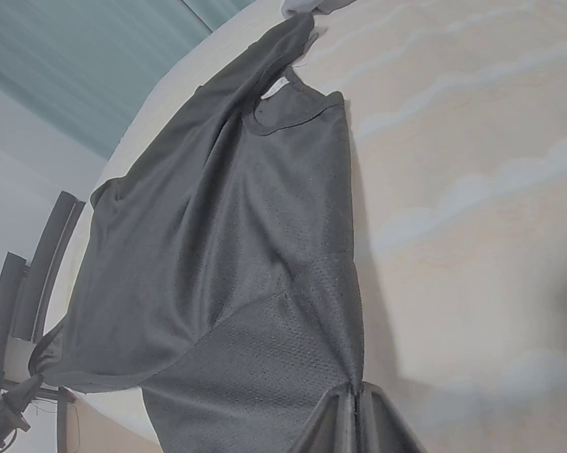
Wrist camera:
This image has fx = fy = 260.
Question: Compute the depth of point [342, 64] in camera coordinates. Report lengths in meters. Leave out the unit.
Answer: 0.211

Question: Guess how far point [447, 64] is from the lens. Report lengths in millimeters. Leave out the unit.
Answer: 137

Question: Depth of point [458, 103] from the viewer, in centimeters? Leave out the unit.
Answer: 11.9

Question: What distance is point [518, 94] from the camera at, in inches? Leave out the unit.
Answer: 3.8

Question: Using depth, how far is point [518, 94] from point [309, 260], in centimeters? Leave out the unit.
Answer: 14.1

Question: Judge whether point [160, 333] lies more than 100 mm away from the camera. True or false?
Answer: true

